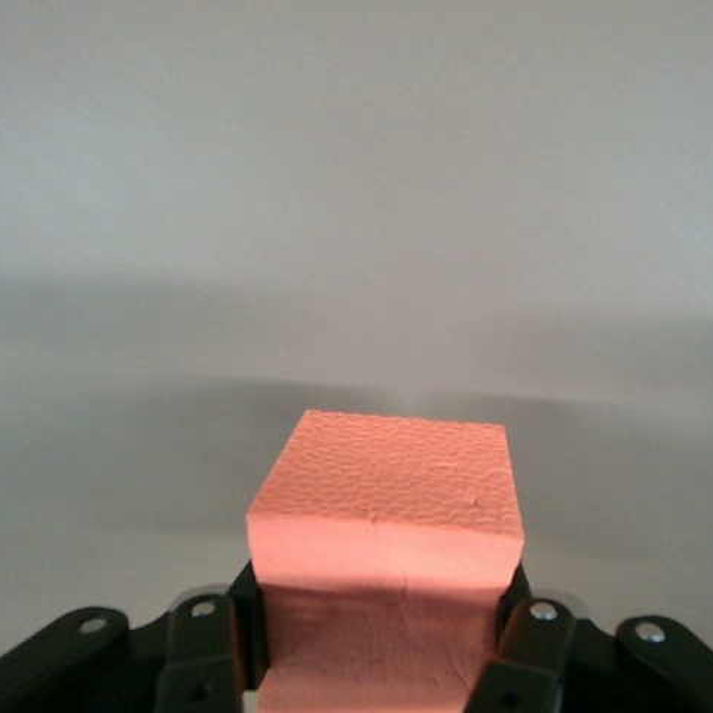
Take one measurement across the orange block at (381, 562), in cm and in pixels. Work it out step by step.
Real size ≈ 5.7 cm
Edges: (253, 562), (517, 562)
Size in pixels = 517 - 253 = 264 px
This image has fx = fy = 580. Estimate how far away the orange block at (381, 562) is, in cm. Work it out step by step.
Distance = focal length · real size / size in pixels = 580 · 5.7 / 264 = 12.5 cm
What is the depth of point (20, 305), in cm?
26.6
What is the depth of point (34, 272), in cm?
26.3
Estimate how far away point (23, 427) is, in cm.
27.5
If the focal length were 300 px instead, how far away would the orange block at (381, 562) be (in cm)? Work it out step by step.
Distance = focal length · real size / size in pixels = 300 · 5.7 / 264 = 6.5 cm
